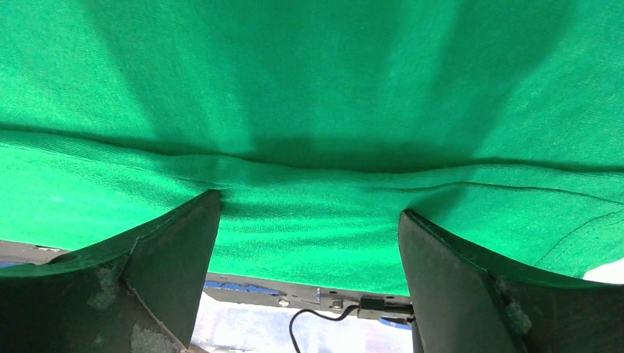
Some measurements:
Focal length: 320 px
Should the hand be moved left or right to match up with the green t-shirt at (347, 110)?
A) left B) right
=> B
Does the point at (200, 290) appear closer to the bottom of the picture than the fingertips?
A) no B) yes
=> B
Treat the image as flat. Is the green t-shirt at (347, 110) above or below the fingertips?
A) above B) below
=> A
